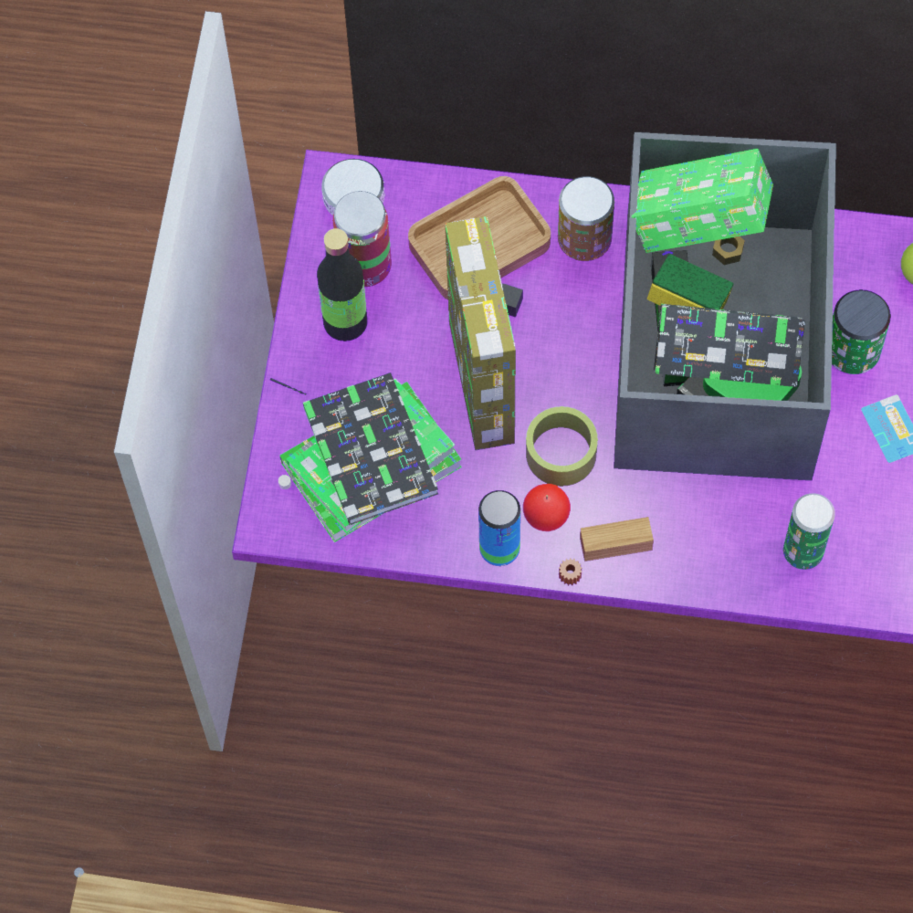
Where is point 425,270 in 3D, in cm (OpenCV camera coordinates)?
(-4.3, -25.2, 367.5)

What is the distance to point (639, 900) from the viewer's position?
418.7 centimetres

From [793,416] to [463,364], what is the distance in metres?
0.438

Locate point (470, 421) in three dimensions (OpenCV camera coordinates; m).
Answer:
(0.019, -0.046, 3.554)

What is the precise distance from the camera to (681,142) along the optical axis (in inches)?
138.09

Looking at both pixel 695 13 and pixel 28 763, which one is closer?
pixel 695 13

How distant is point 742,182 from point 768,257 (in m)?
0.279

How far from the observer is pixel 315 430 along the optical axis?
3512 mm

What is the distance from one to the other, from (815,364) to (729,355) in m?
0.126

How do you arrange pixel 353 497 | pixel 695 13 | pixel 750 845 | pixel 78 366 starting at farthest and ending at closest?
pixel 78 366, pixel 750 845, pixel 695 13, pixel 353 497

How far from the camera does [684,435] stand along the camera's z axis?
3.445 metres

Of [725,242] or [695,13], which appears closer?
[725,242]

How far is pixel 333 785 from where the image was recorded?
427.0cm

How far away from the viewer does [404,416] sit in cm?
351.8

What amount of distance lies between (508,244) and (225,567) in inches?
29.08

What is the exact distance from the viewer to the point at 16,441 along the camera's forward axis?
4522 mm

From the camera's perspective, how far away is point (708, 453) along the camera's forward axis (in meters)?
3.489

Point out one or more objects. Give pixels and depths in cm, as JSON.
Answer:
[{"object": "tray", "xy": [507, 223], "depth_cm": 370.4}]
